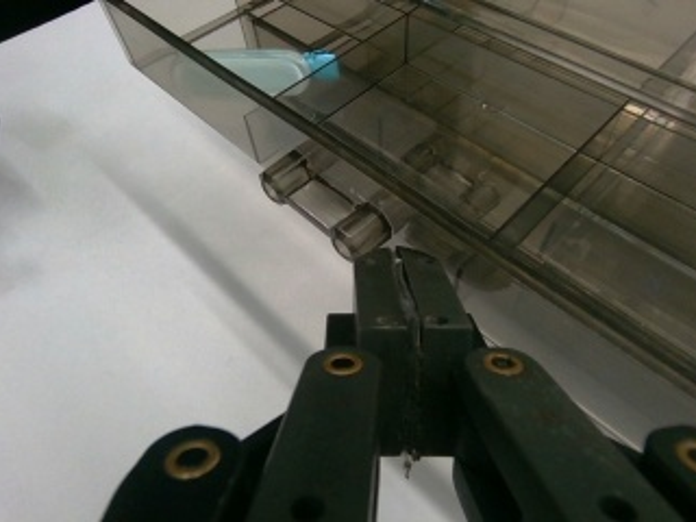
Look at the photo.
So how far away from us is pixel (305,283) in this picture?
About 20.2 cm
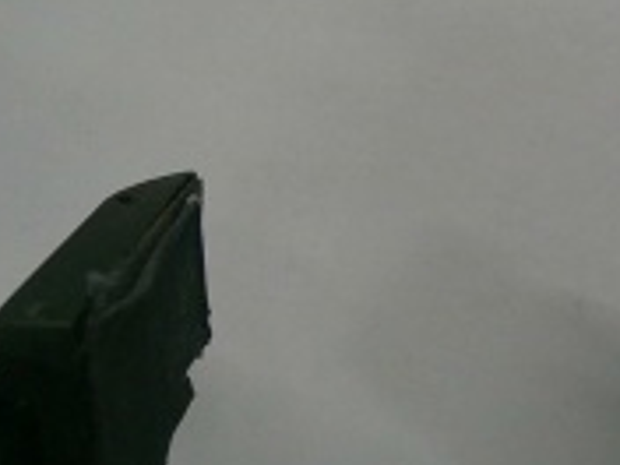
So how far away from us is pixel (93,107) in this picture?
About 17.0 cm
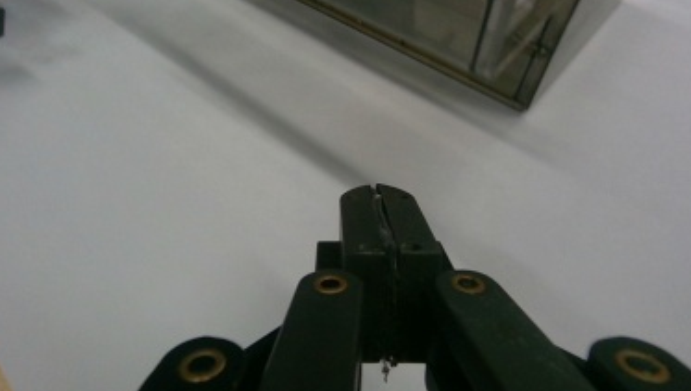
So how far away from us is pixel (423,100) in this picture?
About 22.0 cm
